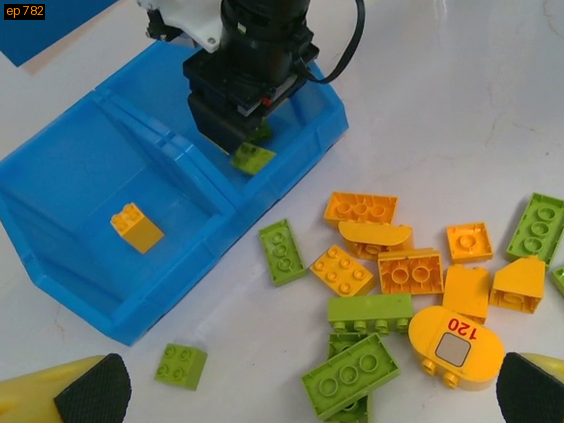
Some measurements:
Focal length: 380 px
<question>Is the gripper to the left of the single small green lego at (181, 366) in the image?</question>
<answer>no</answer>
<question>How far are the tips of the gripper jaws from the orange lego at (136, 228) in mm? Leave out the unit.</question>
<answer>352</answer>
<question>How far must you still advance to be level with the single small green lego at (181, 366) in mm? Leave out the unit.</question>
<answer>168</answer>
